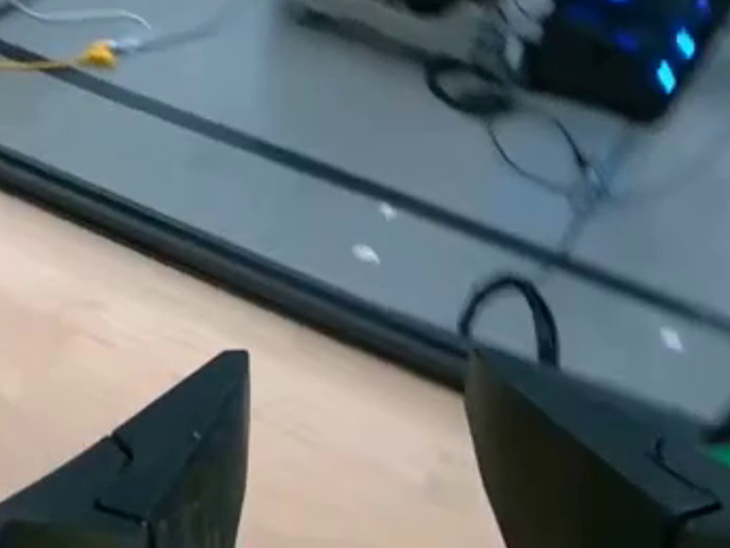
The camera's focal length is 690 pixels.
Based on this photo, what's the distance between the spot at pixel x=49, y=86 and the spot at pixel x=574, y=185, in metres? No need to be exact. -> About 1.51 metres apart.
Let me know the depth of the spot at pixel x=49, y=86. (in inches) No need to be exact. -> Its depth is about 74 inches.
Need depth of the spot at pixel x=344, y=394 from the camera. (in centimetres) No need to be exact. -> Depth: 36 centimetres.
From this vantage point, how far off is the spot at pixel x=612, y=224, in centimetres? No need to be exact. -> I'd say 190 centimetres.
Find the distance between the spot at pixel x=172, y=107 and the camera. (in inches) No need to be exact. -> The spot at pixel x=172, y=107 sits about 75 inches away.
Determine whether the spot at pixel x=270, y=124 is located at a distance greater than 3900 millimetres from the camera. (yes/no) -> no
